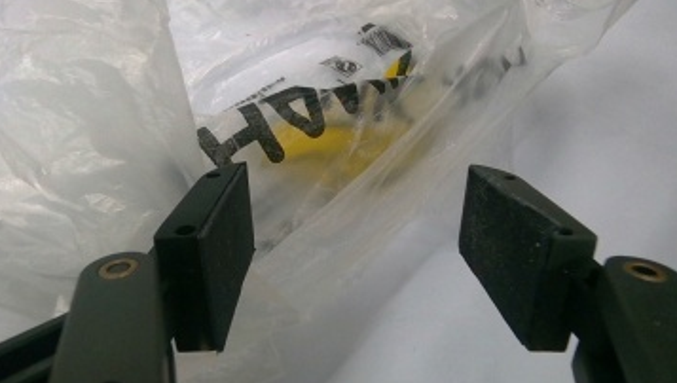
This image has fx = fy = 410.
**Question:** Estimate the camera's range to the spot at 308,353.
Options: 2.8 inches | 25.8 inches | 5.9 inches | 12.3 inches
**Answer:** 5.9 inches

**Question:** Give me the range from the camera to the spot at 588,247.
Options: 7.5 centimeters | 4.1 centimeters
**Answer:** 7.5 centimeters

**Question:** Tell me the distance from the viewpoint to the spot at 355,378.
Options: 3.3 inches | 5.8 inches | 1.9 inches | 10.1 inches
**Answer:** 5.8 inches

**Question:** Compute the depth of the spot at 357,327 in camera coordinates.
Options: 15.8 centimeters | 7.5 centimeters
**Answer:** 15.8 centimeters

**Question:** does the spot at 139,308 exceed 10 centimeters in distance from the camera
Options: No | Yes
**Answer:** No

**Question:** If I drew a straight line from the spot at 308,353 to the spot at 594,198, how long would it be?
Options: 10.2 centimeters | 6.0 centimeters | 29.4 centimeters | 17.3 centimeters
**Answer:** 17.3 centimeters

